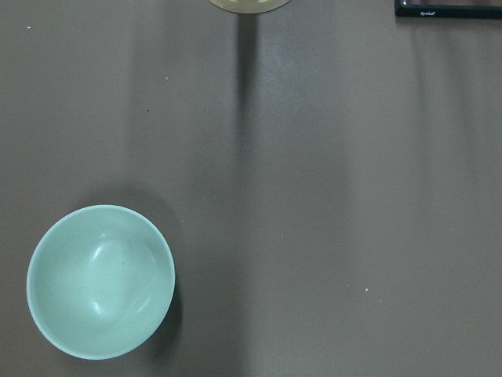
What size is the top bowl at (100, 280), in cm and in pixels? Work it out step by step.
Actual size ≈ 13.5 cm
Edge pixels: (100, 205), (100, 358)
Size in pixels = 358 − 205 = 153 px
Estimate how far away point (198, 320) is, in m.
0.371
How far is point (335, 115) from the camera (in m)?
0.405
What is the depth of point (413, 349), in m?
0.361
